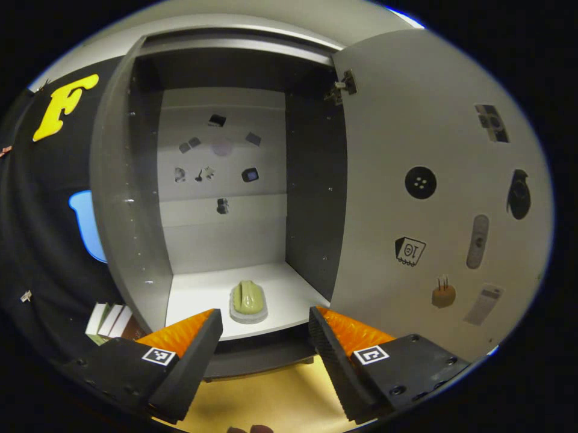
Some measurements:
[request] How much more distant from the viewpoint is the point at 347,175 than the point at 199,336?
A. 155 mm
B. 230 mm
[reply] B
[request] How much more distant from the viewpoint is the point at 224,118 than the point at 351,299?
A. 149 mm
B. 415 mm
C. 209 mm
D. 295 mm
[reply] A
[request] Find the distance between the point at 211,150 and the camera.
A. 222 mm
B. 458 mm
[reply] B
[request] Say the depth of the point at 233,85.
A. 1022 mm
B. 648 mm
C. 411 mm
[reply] C
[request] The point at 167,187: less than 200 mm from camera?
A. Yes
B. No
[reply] B
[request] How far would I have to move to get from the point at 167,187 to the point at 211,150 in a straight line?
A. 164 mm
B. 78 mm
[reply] A
